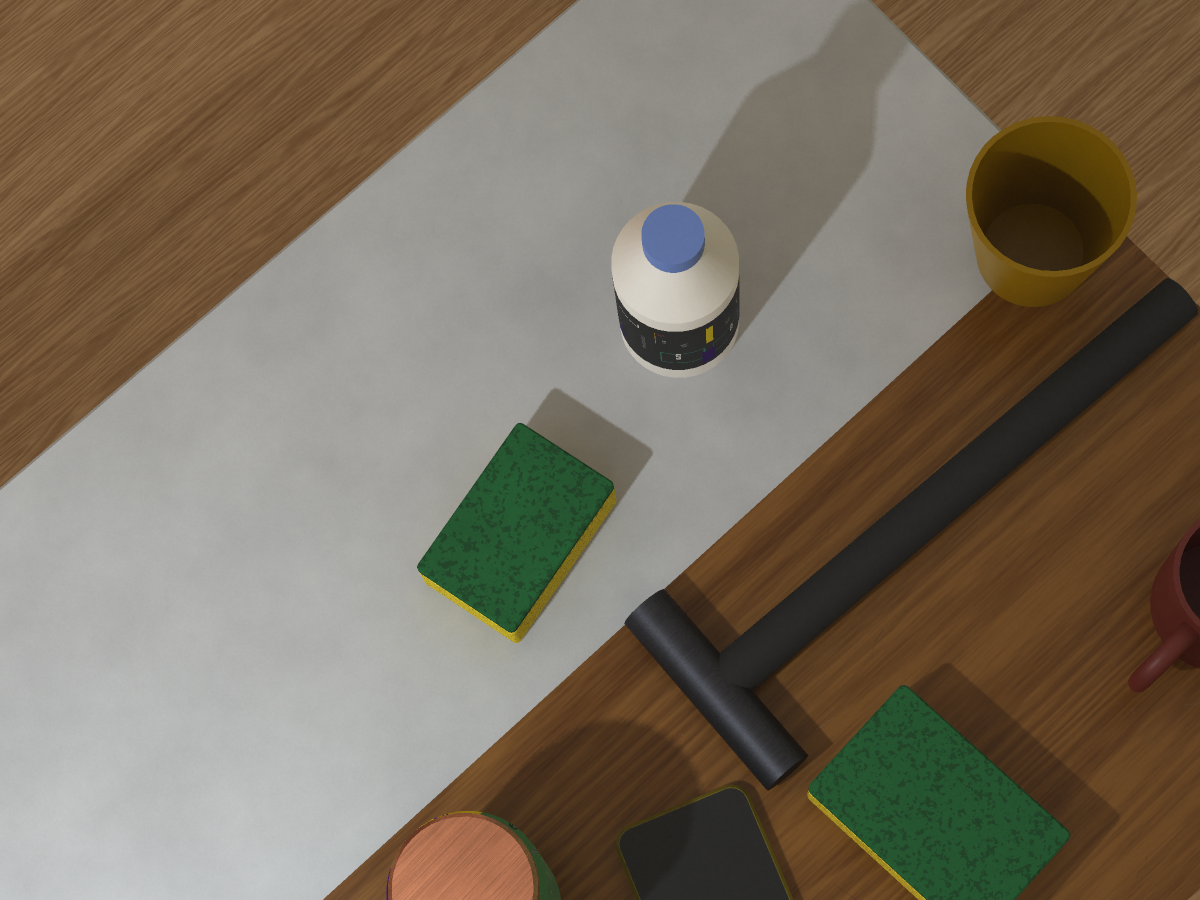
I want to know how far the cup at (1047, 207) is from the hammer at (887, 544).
Estimated: 0.21 m.
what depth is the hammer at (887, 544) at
Estimated at 1.36 m.
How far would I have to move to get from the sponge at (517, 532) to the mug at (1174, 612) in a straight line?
I get 0.32 m.
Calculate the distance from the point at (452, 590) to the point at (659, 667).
The distance is about 0.11 m.
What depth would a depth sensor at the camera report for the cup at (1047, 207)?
Somewhere near 1.42 m.
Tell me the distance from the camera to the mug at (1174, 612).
Estimated at 1.31 m.
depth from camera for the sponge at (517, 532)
1.36 m or so.
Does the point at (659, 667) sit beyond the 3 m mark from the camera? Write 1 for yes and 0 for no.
0
